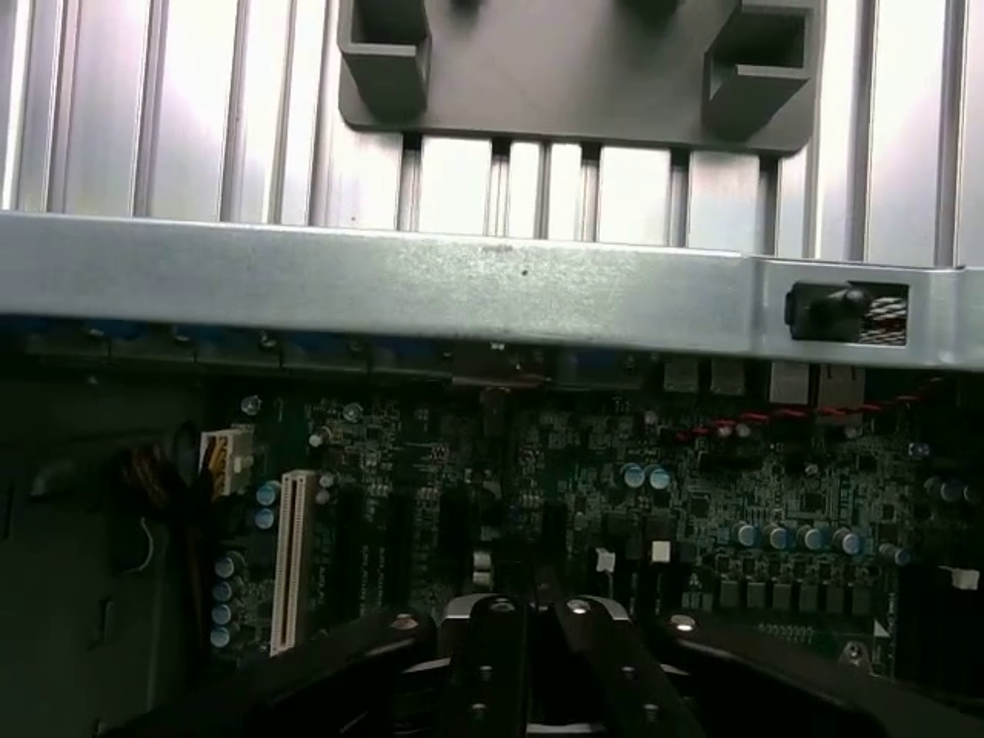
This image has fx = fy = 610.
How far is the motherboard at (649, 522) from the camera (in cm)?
24.5
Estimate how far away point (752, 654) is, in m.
0.092
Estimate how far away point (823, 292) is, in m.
0.096
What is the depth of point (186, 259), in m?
0.096
